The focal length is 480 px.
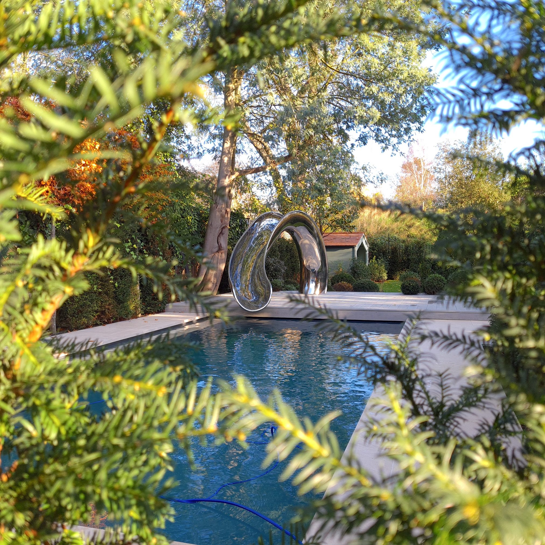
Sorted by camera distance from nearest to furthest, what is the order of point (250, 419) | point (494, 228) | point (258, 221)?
point (250, 419)
point (494, 228)
point (258, 221)

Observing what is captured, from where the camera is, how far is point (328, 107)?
53.4 ft

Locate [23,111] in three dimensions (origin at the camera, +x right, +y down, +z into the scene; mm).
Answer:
(-3703, -2389, 7152)

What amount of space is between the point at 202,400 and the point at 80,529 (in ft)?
5.45

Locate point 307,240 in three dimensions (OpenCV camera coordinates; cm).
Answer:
(102, -96, 1420)

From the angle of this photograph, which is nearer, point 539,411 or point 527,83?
point 539,411

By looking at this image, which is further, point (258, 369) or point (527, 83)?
point (258, 369)

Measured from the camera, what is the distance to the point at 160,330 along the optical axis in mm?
10164

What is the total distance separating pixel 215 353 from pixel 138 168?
8.20 m

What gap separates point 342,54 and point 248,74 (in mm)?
3474

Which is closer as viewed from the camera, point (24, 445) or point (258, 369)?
point (24, 445)

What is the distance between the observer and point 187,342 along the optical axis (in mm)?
1043

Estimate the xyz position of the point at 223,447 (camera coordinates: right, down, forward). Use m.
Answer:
(-0.49, 1.72, 4.75)

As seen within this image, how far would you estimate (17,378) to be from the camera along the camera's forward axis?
0.66 metres

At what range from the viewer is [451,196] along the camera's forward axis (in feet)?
81.6

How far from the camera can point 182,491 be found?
394cm

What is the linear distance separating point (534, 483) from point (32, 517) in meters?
0.67

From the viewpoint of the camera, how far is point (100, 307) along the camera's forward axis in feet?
35.0

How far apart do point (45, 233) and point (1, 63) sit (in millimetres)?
9545

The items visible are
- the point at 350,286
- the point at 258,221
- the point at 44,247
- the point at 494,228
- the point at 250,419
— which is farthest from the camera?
the point at 350,286

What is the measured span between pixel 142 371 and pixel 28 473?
20 cm

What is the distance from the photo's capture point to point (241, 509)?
374 cm

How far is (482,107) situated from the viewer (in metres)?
0.77
